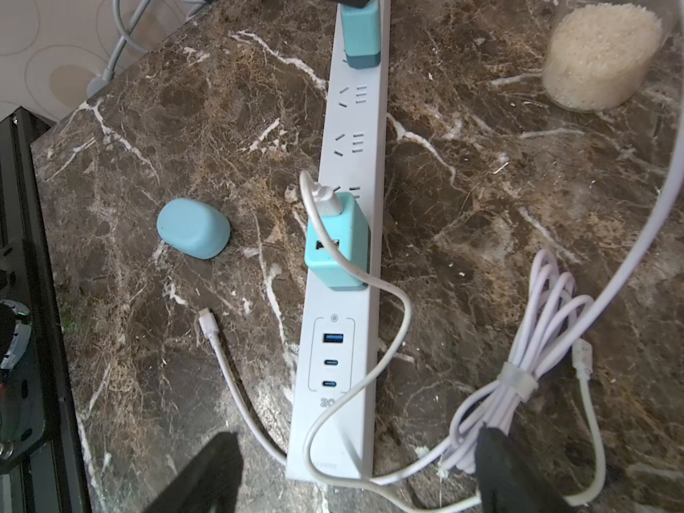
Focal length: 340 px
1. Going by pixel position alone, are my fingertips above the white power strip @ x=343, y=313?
no
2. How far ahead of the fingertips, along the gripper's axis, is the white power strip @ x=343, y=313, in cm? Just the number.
10.7
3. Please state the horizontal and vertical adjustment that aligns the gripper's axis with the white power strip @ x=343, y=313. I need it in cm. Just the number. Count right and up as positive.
(-1.0, -3.5)
